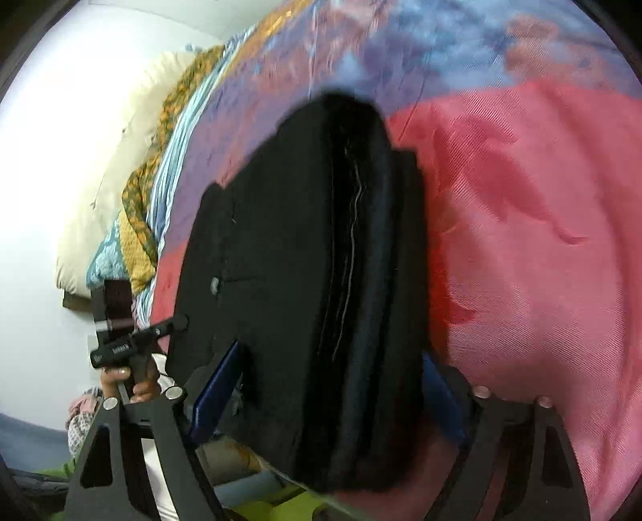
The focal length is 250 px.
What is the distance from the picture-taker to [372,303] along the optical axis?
3.59 inches

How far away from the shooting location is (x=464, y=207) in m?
0.097

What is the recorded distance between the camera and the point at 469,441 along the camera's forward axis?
50 mm

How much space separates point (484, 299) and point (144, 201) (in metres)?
1.062

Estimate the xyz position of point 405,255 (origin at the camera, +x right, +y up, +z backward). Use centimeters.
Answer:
(3.4, 0.9, -9.9)

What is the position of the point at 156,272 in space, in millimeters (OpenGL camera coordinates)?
(-538, 11, -662)

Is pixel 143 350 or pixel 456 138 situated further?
pixel 143 350

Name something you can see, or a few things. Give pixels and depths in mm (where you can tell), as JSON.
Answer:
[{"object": "yellow-green patterned cloth", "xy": [141, 200], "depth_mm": 745}, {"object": "pants", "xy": [289, 239]}]

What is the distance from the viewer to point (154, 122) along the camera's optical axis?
90.9cm

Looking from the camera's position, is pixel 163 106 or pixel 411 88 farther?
pixel 163 106

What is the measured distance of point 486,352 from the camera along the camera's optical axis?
8.0 centimetres

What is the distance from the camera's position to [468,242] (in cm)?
9.4

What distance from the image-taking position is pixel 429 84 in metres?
0.117

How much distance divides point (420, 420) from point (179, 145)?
1.025 m

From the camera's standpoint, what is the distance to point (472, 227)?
93 millimetres

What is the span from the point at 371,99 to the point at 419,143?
2.90 inches

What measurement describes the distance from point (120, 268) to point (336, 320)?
42.73 inches

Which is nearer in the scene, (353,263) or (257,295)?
(353,263)
